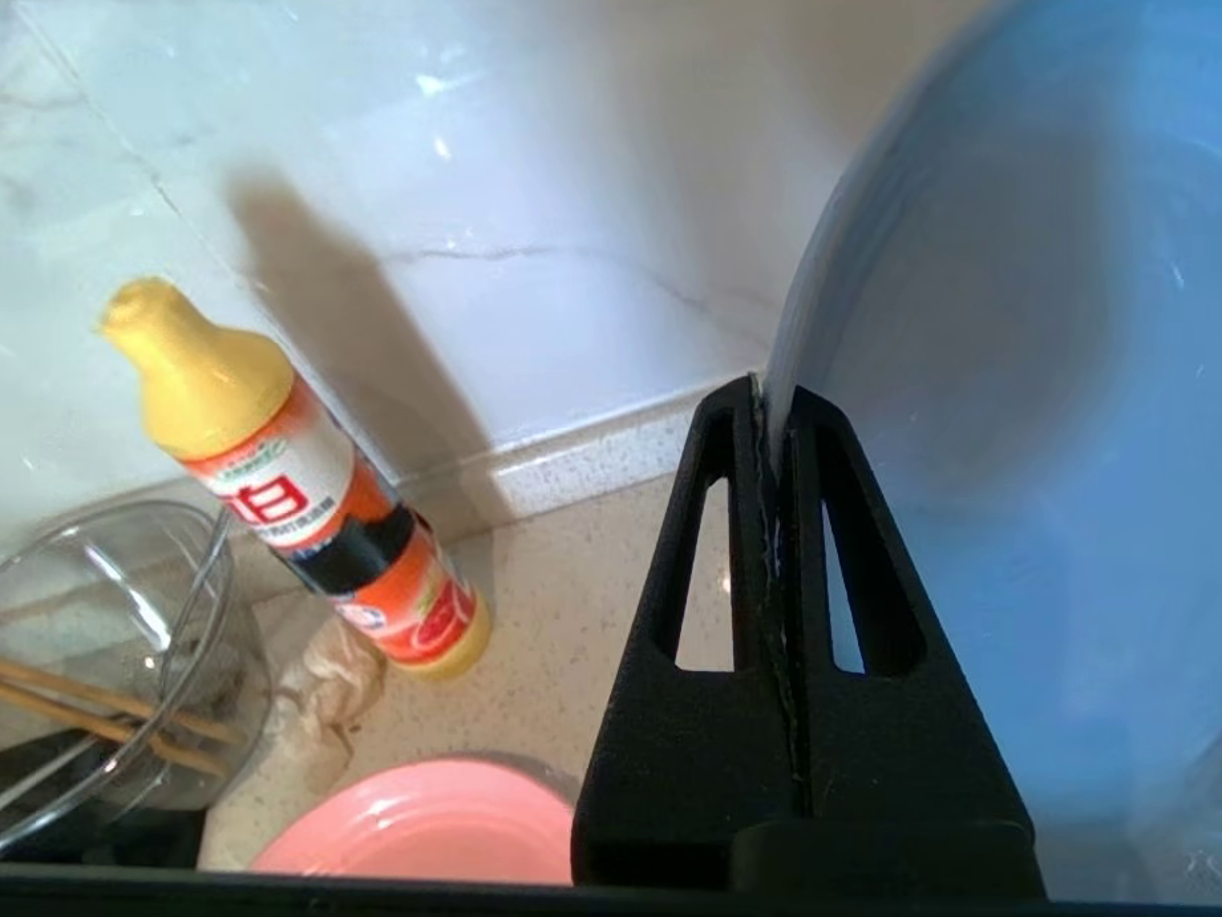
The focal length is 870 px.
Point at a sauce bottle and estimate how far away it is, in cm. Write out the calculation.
Location: (290, 479)
Opposite edges: (248, 526), (341, 426)
Size in the image = sqrt((341 - 248)^2 + (526 - 426)^2) = 137 px
Physical size: about 5.0 cm
Depth = focal length * physical size / size in the image = 870 * 5.0 / 137 = 31.8 cm
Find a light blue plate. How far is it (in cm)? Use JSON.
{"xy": [1150, 427], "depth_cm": 18.1}
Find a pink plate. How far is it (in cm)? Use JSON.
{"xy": [423, 824], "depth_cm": 38.7}
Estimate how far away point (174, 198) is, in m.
0.338
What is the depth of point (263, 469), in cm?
30.7
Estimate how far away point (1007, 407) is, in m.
0.167
